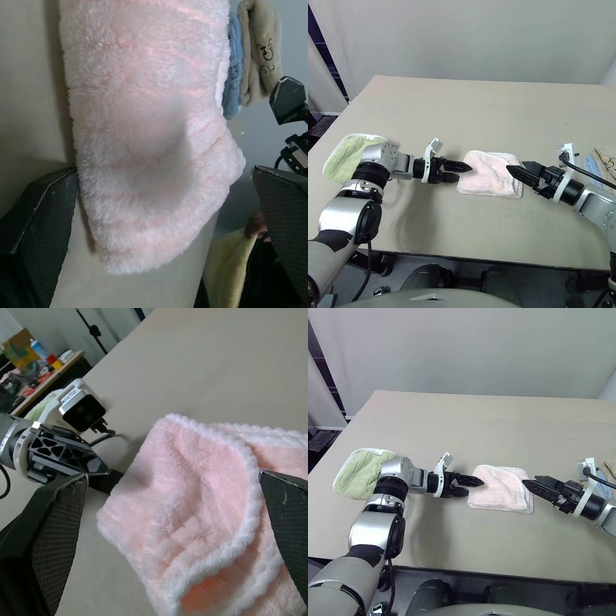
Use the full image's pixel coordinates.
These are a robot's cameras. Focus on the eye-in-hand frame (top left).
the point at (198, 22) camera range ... 9 cm
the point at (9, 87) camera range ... 7 cm
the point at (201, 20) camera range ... 9 cm
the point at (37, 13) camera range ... 8 cm
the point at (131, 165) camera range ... 9 cm
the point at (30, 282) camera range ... 6 cm
